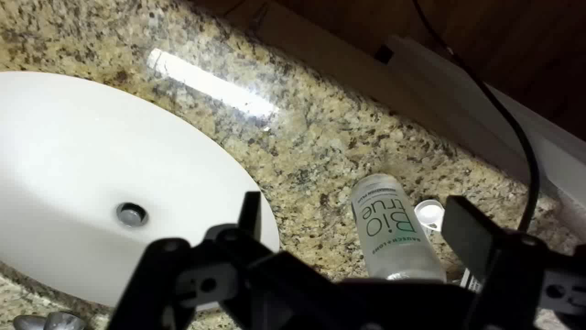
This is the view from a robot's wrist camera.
If I'm looking through this camera, how far away is point (165, 99)? Reply in plain English.
Answer:
In this image, the depth of point (165, 99) is roughly 0.324 metres.
how far away is point (165, 182) from the camera in this shot
Reply in plain English.
Answer:
In this image, the depth of point (165, 182) is roughly 0.377 metres.
Is the camera closer to point (455, 27) than to point (234, 197)? Reply YES or NO.
Answer:
NO
